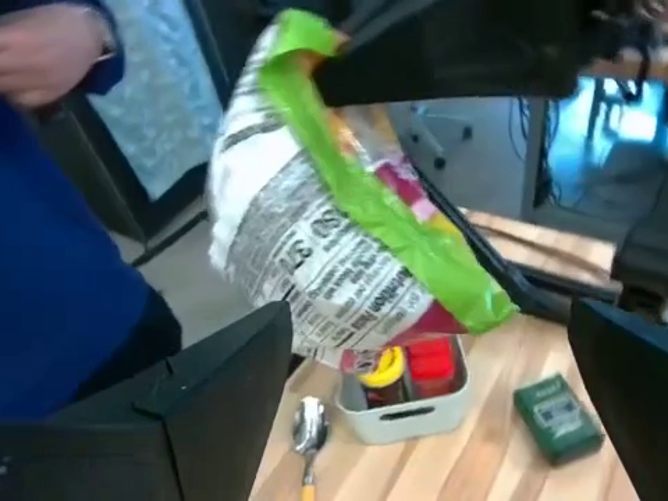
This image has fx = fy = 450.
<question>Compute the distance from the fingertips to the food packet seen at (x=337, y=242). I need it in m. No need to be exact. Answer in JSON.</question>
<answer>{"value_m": 0.03}</answer>
